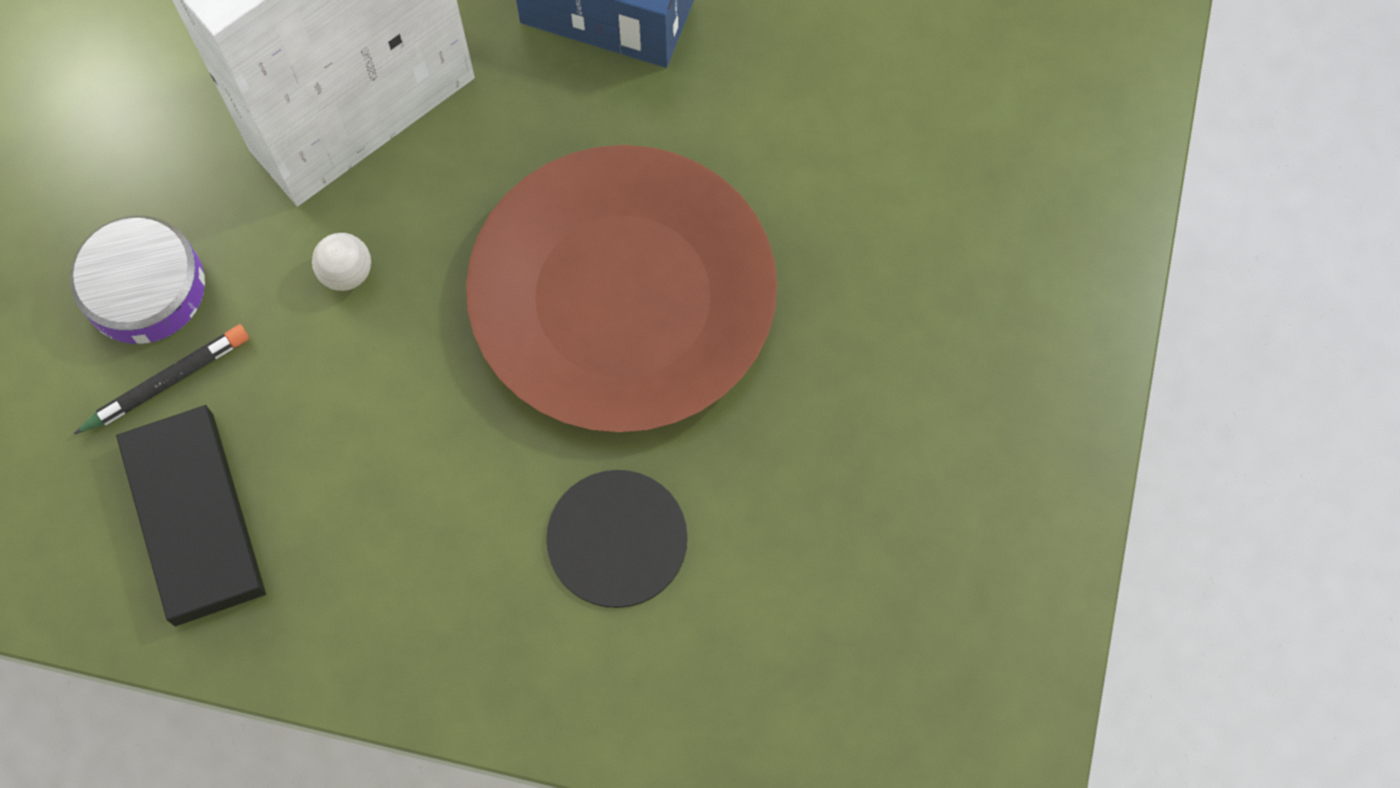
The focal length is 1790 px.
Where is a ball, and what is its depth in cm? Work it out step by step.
Location: (341, 261)
Edges: (312, 262), (370, 262)
Size in the image = 370 − 312 = 58 px
Physical size ≈ 3.9 cm
Depth = focal length × physical size ÷ size in the image = 1790 × 3.9 ÷ 58 = 120.4 cm
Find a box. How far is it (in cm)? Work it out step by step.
Location: (190, 516)
Edges: (161, 420), (217, 611)
Size in the image = √((217 − 161)² + (611 − 420)²) = 199 px
Physical size ≈ 13.7 cm
Depth = focal length × physical size ÷ size in the image = 1790 × 13.7 ÷ 199 = 123.2 cm
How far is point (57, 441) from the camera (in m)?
1.211
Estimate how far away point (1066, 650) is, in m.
1.165
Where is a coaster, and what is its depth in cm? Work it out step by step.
Location: (616, 538)
Edges: (567, 588), (666, 489)
Size in the image = √((666 − 567)² + (588 − 489)²) = 140 px
Physical size ≈ 9.3 cm
Depth = focal length × physical size ÷ size in the image = 1790 × 9.3 ÷ 140 = 118.9 cm
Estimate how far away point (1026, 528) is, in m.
1.192
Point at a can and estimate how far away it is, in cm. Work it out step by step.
Location: (137, 279)
Edges: (99, 228), (176, 331)
Size in the image = √((176 − 99)² + (331 − 228)²) = 129 px
Physical size ≈ 8.9 cm
Depth = focal length × physical size ÷ size in the image = 1790 × 8.9 ÷ 129 = 123.5 cm
